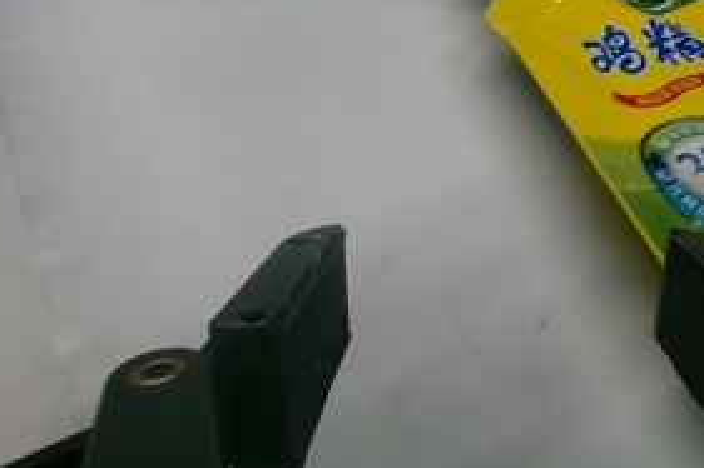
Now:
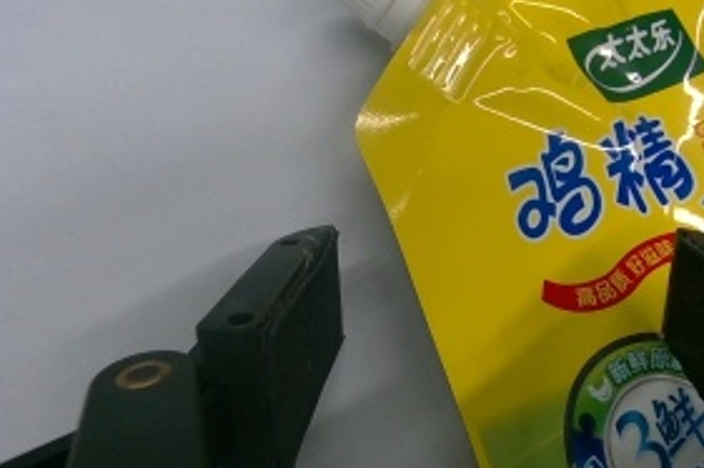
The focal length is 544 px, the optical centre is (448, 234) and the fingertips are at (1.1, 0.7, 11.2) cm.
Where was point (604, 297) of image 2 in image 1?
[656, 100]
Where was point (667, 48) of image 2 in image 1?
out of view
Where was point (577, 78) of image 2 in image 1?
[620, 3]
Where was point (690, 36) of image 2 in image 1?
out of view
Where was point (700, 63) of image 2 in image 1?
out of view
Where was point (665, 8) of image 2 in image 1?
out of view
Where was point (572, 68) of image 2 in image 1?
out of view
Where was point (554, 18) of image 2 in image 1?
out of view
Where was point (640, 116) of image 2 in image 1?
[666, 20]
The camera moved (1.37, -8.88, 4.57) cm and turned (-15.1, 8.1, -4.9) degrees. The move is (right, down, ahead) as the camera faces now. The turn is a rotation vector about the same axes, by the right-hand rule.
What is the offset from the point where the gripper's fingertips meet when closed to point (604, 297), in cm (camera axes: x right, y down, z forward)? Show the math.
In image 1: (656, 100)
Lens distortion: small
With the camera's turn undone = (656, 100) rotated by (15.1, -8.1, 4.9) degrees = (605, -39)
Disparity in y = -39 - 297 = -336 px
Pixels from centre = -39 - 234 = -273 px
Depth = (focal length * move down - pixels from centre * move ahead) / disparity = (544 * (-8.88) - (-273) * 4.57) / (-336) = (-4830.72 - (-1247.61)) / (-336) = -3583.11 / (-336) = 10.7 cm
Right of the camera = (x - centre x) * depth / focal length = (604 - 448) * 10.7 / 544 = 3.1 cm
Down from the camera = (y - centre y) * depth / focal length = (297 - 234) * 10.7 / 544 = 1.2 cm
Offset = (right, down, depth) - fingertips = (3.1, 1.2, 10.7) - (1.1, 0.7, 11.2) = (2.0, 0.5, -0.5) cm
Between the fingers? maybe
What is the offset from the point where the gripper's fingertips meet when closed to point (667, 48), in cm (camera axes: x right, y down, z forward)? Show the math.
In image 1: out of view, so can't triangulate
Depth ≈ 13.1 cm
Right of the camera = (x - centre x) * depth / focal length = (667 - 448) * 13.1 / 544 = 5.3 cm
Down from the camera = (y - centre y) * depth / focal length = (48 - 234) * 13.1 / 544 = -4.5 cm
Offset = (right, down, depth) - fingertips = (5.3, -4.5, 13.1) - (1.1, 0.7, 11.2) = (4.2, -5.2, 1.9) cm
Between the fingers? no
